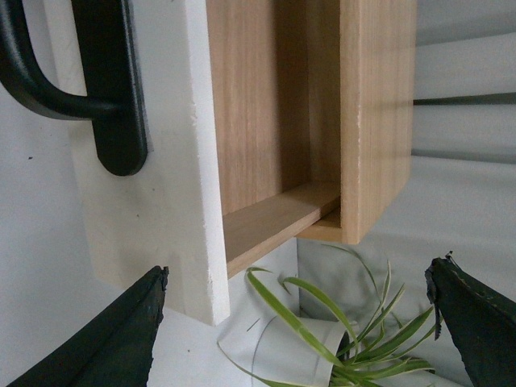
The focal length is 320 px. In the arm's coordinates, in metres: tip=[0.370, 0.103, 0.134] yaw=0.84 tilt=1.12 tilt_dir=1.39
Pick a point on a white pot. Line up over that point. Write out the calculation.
White pot: at (284, 358)
Where the gripper would land: (152, 249)
Error right in the picture: about 0.337 m
Error up in the picture: about -0.227 m
Picture right, in the arm's axes = (cos(yaw), sin(yaw)) = (cos(0.84), sin(0.84)) = (0.667, 0.745)
Picture up, in the arm's axes = (-sin(yaw), cos(yaw)) = (-0.745, 0.667)
Move = error right * picture right + error up * picture up = 0.337 * (0.667, 0.745) + (-0.227) * (-0.745, 0.667) = (0.394, 0.100) m
New position = tip + move = (0.370, 0.103) + (0.394, 0.100) = (0.764, 0.203) m
Distance to move = sqrt(0.394^2 + 0.100^2) = 0.406 m
Already lined up (within 0.02 m)? 0.406 >= 0.02, so no
